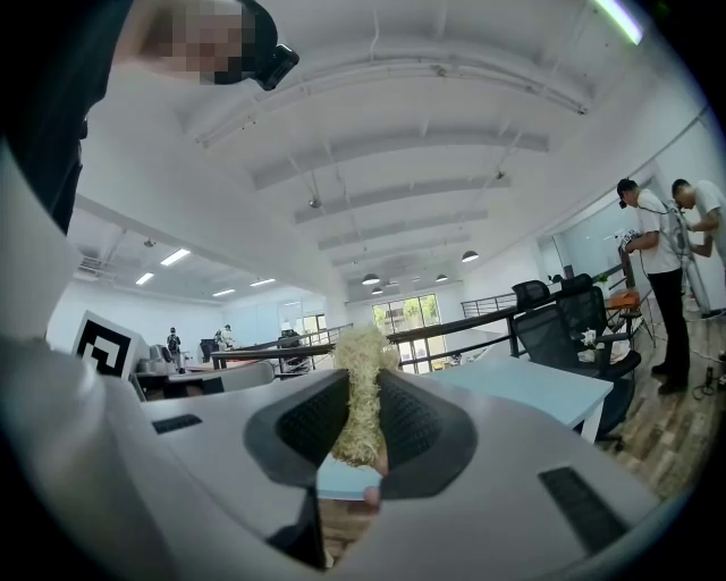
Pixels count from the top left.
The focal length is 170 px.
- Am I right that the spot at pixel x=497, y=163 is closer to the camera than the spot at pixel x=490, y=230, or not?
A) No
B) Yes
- B
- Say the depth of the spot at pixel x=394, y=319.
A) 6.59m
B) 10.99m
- A
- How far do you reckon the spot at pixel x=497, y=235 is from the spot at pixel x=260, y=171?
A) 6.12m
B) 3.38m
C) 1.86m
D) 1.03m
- A
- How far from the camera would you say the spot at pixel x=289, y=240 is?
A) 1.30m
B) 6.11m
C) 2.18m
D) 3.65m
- D
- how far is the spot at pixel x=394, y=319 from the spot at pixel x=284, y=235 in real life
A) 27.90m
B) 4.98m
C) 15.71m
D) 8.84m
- B
